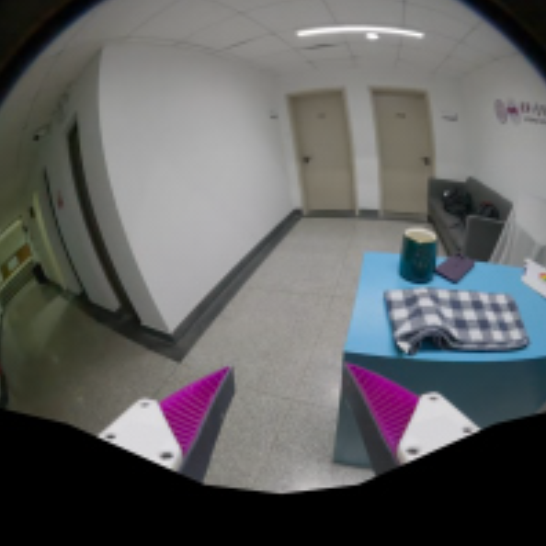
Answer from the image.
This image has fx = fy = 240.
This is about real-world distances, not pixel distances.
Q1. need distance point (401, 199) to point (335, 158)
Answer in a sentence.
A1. Taking depth into account, point (401, 199) and point (335, 158) are 130 centimetres apart.

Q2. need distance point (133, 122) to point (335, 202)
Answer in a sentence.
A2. Taking depth into account, point (133, 122) and point (335, 202) are 343 centimetres apart.

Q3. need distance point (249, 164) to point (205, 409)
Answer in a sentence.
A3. Taking depth into account, point (249, 164) and point (205, 409) are 300 centimetres apart.

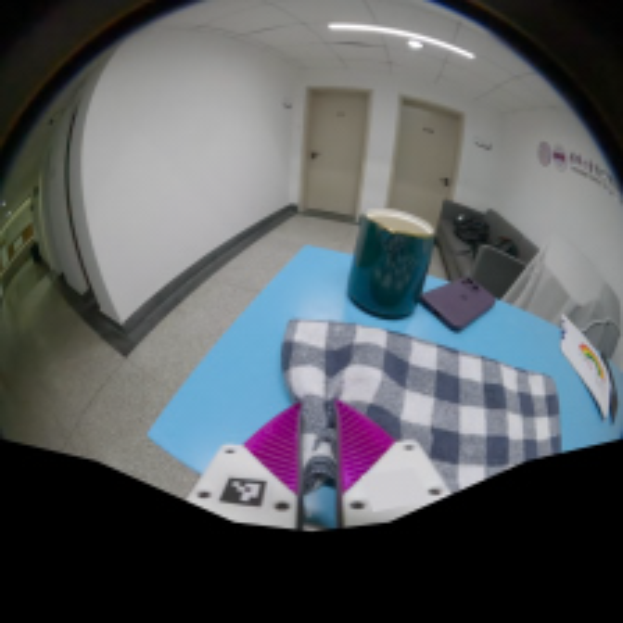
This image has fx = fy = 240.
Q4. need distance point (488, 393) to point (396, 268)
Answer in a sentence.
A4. Taking depth into account, point (488, 393) and point (396, 268) are 18 centimetres apart.

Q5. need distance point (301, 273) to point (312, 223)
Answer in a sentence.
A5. Taking depth into account, point (301, 273) and point (312, 223) are 315 centimetres apart.

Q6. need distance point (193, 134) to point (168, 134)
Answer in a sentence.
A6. Taking depth into account, point (193, 134) and point (168, 134) are 29 centimetres apart.

